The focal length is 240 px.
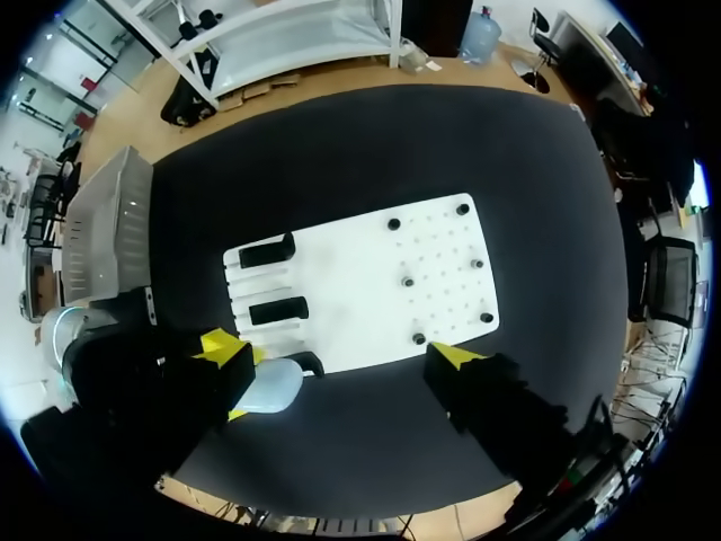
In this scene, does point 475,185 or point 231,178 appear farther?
point 231,178

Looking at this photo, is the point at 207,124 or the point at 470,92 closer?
the point at 470,92

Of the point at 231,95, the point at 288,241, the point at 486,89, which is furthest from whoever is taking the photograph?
the point at 231,95

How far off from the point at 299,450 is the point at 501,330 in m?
0.295

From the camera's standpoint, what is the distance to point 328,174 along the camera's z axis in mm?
259

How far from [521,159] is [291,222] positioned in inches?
12.43

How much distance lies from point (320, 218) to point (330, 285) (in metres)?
0.074

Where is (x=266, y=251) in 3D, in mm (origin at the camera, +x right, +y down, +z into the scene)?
(-82, -11, 233)

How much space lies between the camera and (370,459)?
0.751 ft

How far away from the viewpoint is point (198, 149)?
28.4cm

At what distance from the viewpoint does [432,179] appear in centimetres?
24.8

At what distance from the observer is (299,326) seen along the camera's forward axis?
24.5cm

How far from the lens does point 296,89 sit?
108.5 cm

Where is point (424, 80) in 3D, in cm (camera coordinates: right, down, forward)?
(44.3, -104.7, 101.8)

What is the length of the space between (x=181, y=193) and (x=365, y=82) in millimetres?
1235

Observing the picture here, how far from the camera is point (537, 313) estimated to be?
0.732ft

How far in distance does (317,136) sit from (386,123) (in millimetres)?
89

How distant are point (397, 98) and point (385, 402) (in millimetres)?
381

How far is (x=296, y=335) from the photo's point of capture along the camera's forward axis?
0.244 metres

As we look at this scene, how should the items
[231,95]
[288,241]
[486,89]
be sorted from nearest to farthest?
[288,241] → [486,89] → [231,95]

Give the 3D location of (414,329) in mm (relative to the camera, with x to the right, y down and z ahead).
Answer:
(70, 69, 234)

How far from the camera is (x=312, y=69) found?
1091mm

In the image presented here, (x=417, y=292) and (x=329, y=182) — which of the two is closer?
(x=417, y=292)
